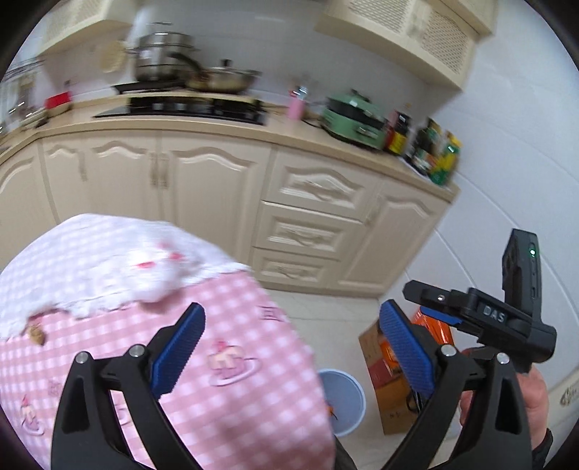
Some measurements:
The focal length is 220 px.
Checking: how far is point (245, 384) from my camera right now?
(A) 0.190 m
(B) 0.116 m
(A) 0.190 m
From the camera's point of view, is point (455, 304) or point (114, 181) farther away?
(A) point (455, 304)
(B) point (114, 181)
(B) point (114, 181)
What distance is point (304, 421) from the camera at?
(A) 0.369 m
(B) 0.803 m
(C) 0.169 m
(C) 0.169 m
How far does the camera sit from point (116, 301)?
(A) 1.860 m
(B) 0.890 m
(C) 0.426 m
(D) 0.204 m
(D) 0.204 m
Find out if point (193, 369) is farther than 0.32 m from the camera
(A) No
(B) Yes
(A) No
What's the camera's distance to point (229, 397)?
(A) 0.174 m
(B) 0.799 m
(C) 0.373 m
(A) 0.174 m
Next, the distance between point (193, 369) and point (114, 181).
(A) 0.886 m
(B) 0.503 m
(A) 0.886 m
